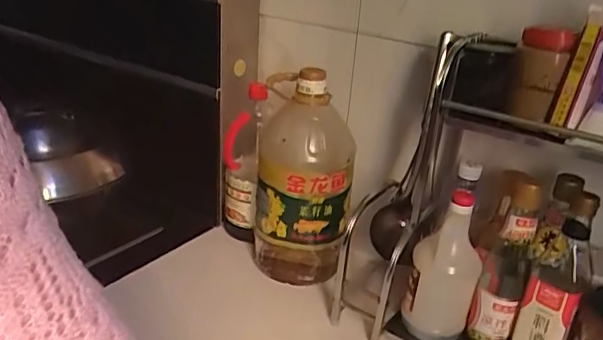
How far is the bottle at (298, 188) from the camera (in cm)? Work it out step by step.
Endpoints: (310, 67), (301, 284)
True span ~ 34.7 cm
Apparent span = sqrt((310 - 301)**2 + (284 - 67)**2) = 217 px
Focal length ~ 520 px
Depth = focal length * true span / apparent span = 520 * 34.7 / 217 = 83.2 cm
